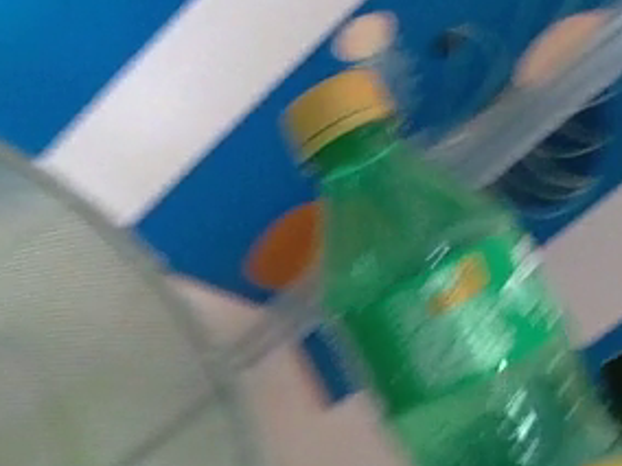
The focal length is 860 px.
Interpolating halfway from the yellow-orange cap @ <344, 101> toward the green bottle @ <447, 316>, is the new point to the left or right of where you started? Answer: right
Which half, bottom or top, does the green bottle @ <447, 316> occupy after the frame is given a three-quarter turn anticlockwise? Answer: bottom
